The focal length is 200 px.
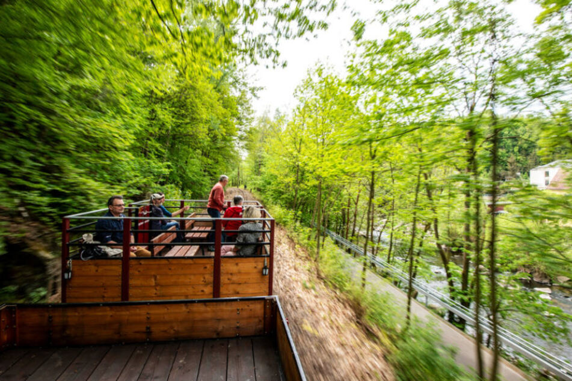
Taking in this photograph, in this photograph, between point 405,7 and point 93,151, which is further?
point 93,151

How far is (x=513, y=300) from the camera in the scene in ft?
15.6

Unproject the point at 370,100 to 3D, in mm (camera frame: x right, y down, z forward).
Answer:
(1636, -1747, 3869)

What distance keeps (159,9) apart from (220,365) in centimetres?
485

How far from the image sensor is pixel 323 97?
8516 millimetres

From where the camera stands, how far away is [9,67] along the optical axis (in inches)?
109

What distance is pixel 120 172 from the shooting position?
5.57m

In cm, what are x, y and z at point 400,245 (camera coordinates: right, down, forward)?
(700, 336, 1214)

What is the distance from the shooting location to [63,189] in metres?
3.94

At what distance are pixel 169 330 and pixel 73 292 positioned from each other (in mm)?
1806

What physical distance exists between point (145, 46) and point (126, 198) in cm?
508

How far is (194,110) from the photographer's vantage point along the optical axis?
1099cm

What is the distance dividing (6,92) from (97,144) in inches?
66.7

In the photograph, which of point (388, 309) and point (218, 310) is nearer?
point (218, 310)

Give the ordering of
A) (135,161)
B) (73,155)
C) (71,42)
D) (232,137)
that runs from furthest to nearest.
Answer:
1. (232,137)
2. (135,161)
3. (73,155)
4. (71,42)

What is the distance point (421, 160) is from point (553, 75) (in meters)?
1.55

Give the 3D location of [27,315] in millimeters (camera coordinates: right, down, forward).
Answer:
(-3044, 1473, 2350)

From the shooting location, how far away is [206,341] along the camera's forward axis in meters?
2.68

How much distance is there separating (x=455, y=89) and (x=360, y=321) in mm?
6139

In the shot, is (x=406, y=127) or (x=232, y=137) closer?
(x=406, y=127)

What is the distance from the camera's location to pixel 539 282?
14.9 m

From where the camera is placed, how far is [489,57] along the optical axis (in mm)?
2742

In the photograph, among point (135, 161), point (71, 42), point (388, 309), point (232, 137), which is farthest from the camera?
point (232, 137)
